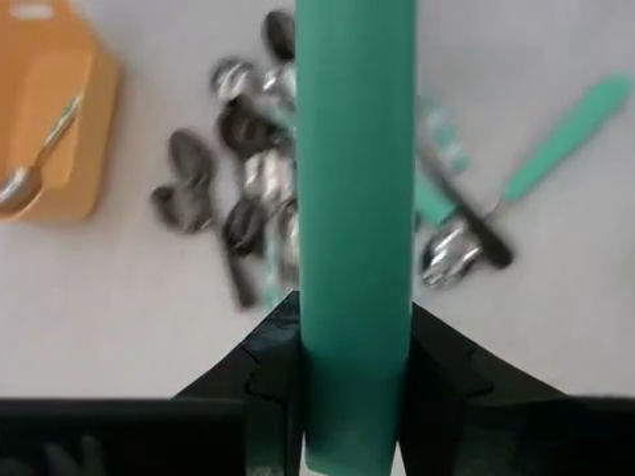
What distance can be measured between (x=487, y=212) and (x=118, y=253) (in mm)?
323

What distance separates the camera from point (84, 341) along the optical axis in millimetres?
390

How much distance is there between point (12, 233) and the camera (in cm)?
42.9

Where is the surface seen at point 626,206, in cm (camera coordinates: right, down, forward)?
(21.0, -2.1, 29.9)

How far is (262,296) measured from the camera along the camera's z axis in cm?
35.2

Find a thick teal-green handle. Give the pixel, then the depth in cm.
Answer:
[353, 198], 6.9 cm

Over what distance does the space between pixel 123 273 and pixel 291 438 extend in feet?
1.222

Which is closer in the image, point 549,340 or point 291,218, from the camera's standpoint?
point 549,340

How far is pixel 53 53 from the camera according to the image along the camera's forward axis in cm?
43.3

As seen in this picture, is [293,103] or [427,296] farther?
[293,103]

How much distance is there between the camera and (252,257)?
0.348 meters

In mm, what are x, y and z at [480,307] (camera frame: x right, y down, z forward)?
(117, 50, 313)

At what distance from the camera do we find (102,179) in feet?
1.352

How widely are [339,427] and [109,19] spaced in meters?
0.500

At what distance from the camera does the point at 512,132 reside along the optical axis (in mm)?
325

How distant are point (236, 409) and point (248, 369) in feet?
0.106

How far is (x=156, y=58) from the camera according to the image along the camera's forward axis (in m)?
0.417

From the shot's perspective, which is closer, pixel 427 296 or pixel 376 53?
pixel 376 53
